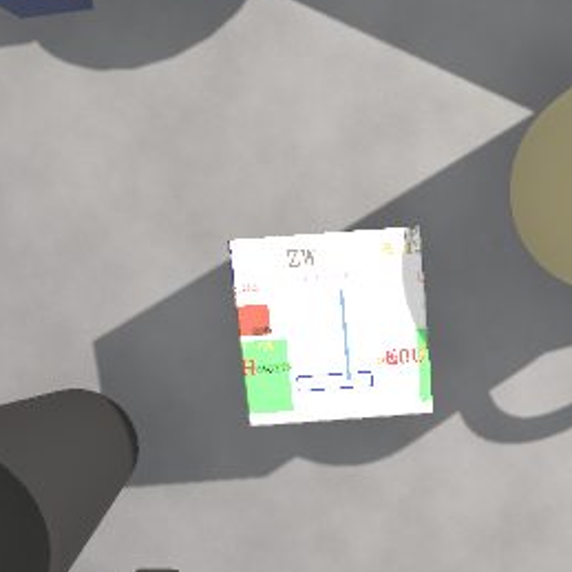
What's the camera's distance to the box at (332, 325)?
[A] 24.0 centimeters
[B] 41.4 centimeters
[A] 24.0 centimeters

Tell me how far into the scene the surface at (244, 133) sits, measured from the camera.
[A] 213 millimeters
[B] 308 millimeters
[B] 308 millimeters

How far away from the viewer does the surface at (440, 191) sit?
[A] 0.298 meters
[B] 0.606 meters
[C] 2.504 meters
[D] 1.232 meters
[A] 0.298 meters

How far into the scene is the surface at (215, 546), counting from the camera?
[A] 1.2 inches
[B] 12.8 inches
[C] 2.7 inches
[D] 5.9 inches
[B] 12.8 inches

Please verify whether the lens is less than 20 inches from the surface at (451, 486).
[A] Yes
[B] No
[A] Yes

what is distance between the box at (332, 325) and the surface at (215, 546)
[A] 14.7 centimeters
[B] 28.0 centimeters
[A] 14.7 centimeters

